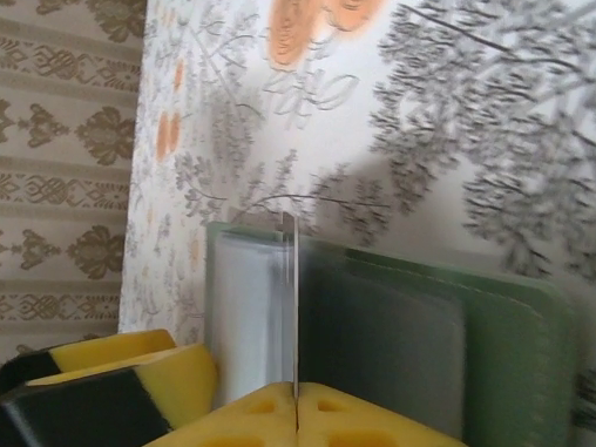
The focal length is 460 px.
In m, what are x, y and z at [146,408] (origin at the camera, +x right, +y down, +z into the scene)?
(-0.048, 0.058, 0.141)

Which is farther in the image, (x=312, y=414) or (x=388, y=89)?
(x=388, y=89)

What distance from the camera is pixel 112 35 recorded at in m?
0.518

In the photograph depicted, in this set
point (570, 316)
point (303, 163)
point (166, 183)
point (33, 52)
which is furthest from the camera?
point (33, 52)

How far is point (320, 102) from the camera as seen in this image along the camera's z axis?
0.142 meters

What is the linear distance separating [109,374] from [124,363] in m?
0.013

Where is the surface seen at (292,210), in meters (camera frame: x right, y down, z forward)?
(-0.002, -0.004, 0.154)

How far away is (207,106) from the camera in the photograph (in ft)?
0.824

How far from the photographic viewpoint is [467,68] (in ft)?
0.301

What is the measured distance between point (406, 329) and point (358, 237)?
33 millimetres

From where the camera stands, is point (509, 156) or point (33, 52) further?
point (33, 52)

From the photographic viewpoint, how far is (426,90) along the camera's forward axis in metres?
0.102

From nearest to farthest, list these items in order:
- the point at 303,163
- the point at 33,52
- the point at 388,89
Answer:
the point at 388,89
the point at 303,163
the point at 33,52

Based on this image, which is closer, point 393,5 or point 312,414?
point 312,414

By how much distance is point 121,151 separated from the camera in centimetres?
54.6

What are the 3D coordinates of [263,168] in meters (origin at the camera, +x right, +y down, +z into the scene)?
(-0.013, -0.021, 0.178)

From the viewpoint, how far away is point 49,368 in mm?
229

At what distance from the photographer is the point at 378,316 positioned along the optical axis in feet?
0.334

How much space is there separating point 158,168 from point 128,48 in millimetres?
250

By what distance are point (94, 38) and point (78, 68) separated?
3.9cm

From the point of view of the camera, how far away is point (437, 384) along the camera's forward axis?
3.35 inches

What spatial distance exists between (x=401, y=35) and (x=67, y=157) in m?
0.505

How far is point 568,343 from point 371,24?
9.1cm
